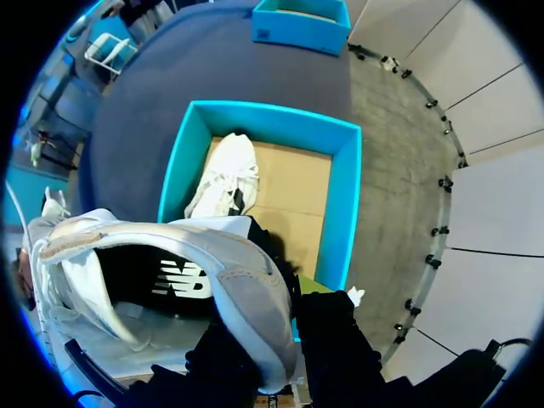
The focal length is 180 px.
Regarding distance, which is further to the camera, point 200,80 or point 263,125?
point 200,80

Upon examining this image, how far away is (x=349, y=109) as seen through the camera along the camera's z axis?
42.1 centimetres

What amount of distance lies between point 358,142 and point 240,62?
17.52 inches

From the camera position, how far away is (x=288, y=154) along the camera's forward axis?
0.39 meters

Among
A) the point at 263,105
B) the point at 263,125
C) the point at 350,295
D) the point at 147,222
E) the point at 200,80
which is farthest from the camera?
the point at 350,295

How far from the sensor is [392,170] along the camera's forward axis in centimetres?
127.6

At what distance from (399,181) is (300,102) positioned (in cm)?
127.2

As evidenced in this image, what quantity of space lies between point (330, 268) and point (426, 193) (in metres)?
1.64

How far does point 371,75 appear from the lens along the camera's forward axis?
133.3 cm

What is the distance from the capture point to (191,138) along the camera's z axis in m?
0.28

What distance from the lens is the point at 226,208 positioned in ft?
0.93

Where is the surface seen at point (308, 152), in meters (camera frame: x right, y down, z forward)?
(0.054, -0.129, 0.391)

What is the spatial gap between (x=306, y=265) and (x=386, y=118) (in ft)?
5.27

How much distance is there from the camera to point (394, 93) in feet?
4.42

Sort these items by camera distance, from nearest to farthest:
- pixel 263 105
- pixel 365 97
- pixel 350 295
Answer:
pixel 263 105, pixel 350 295, pixel 365 97

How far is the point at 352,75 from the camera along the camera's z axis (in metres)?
1.30

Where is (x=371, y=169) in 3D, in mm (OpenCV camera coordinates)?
(673, -307, 1253)

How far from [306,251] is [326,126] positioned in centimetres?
25.7

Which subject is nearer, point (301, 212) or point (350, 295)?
point (301, 212)

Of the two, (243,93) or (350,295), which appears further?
(350,295)

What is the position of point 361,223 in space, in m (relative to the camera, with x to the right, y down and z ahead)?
(0.564, 0.108, 1.221)

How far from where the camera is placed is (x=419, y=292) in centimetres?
126.1

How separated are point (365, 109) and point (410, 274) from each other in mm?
1540
